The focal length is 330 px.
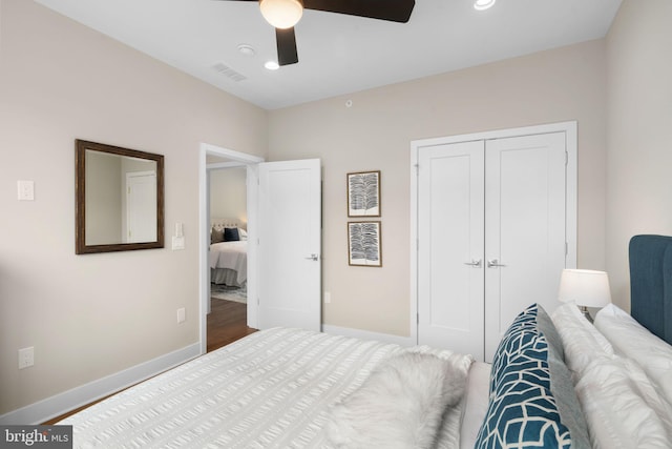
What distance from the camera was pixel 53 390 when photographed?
225 cm

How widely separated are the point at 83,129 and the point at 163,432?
7.48 ft

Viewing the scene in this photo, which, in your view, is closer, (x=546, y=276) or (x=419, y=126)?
(x=546, y=276)

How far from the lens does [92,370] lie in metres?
2.48

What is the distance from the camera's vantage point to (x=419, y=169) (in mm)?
3297

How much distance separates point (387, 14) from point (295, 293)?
9.79 ft

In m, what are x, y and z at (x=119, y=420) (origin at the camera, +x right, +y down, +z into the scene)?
(-0.78, 0.70, 1.17)

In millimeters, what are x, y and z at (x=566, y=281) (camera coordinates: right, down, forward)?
(1468, 361, 2076)

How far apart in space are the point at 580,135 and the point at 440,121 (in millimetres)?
1145

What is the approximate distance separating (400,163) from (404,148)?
0.15m

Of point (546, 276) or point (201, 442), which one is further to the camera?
point (546, 276)

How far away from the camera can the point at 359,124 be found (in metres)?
3.61

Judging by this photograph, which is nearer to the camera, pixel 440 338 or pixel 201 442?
pixel 201 442

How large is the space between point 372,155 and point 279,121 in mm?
1379

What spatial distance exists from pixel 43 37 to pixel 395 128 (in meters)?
2.87

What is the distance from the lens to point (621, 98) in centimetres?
220

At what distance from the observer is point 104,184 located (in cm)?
255

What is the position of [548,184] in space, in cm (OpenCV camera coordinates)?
(181, -34, 278)

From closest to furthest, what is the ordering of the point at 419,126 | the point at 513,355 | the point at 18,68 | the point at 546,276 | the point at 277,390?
the point at 513,355, the point at 277,390, the point at 18,68, the point at 546,276, the point at 419,126

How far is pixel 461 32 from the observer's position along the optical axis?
2488 mm

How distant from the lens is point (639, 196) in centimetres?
184

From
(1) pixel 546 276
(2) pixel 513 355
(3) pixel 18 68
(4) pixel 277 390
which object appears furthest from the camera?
(1) pixel 546 276

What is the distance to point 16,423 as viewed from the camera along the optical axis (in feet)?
6.75
